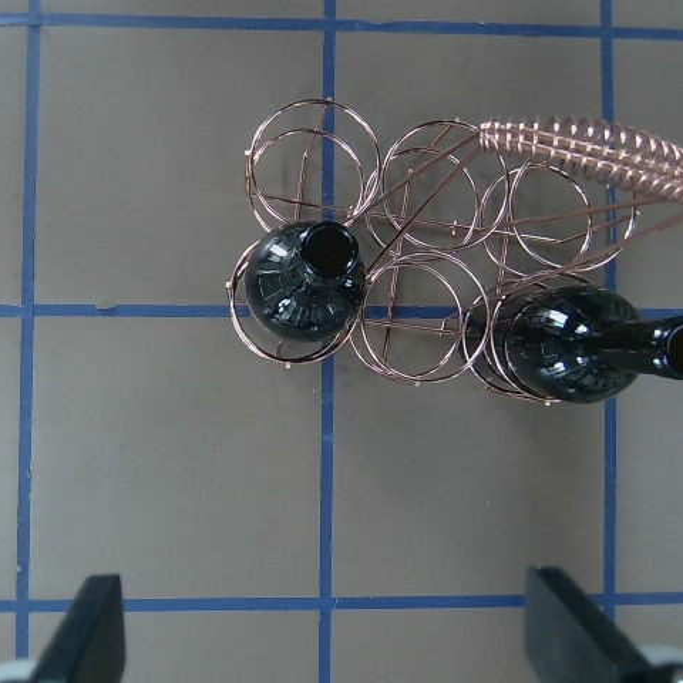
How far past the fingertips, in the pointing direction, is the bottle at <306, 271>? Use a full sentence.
Counting only the direction the gripper points, the bottle at <306, 271> is ahead of the jaw tips by 0.136 metres.
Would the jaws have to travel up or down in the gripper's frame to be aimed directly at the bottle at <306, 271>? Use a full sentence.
In gripper coordinates, the vertical direction toward the bottle at <306, 271> is up.
